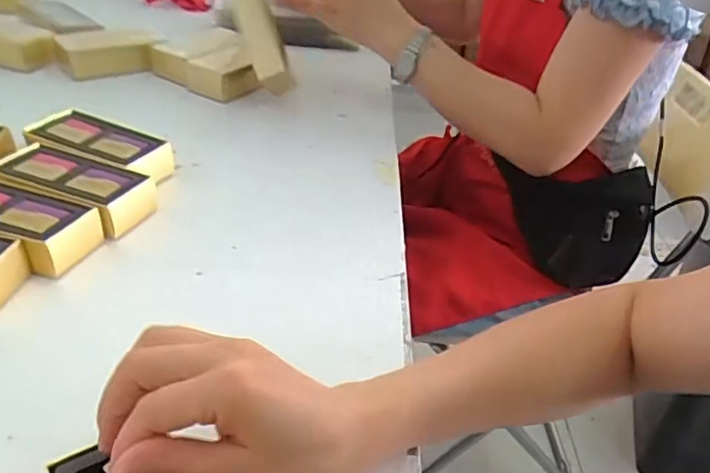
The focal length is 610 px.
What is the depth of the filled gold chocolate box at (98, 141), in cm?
54.2
